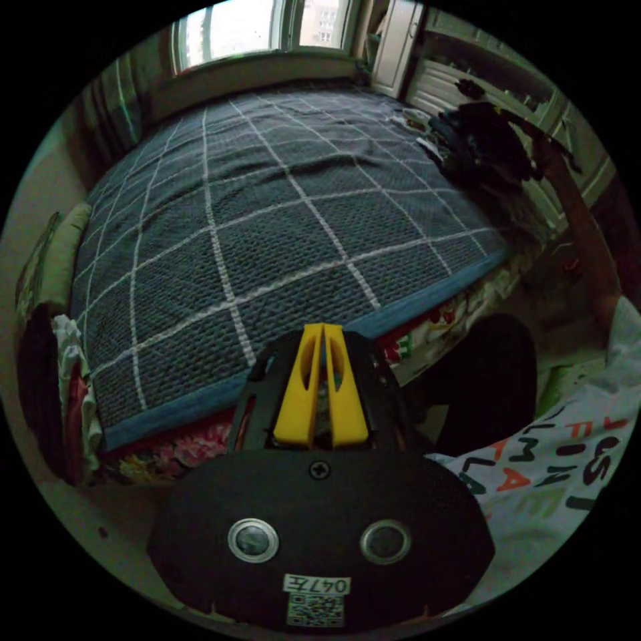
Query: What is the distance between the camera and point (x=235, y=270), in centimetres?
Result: Estimated at 27.4 cm.
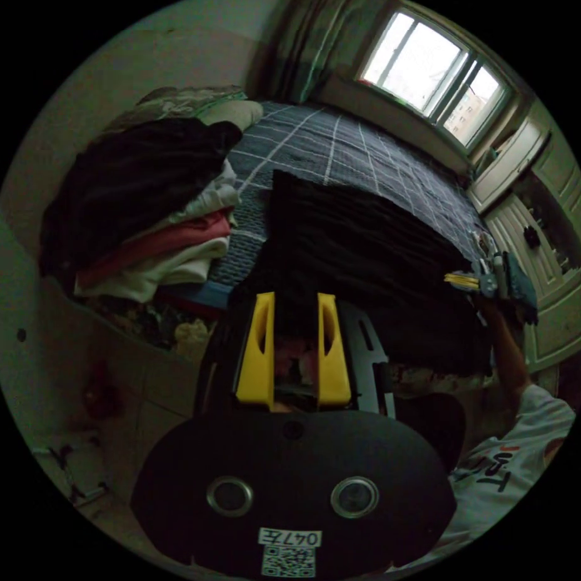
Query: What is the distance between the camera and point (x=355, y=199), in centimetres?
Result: Estimated at 43.8 cm.
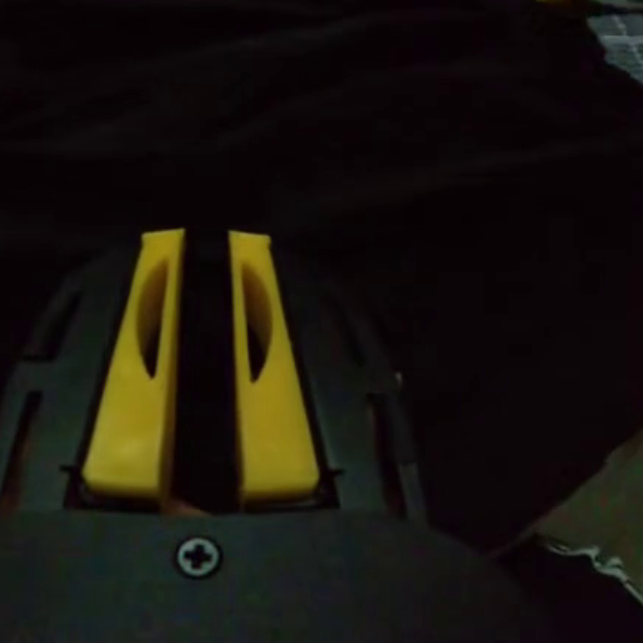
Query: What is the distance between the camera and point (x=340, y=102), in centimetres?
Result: Estimated at 20.8 cm.
